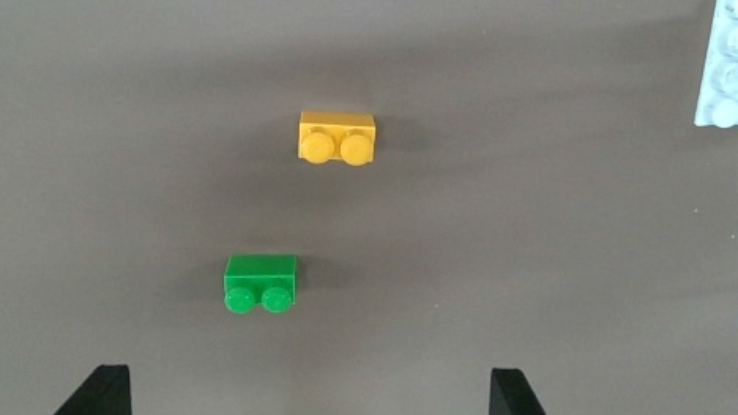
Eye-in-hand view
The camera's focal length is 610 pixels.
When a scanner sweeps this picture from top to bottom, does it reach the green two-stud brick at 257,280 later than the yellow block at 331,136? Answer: yes
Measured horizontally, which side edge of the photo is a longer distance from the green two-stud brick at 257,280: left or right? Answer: right
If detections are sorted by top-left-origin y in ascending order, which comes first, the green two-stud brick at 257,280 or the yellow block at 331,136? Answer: the yellow block
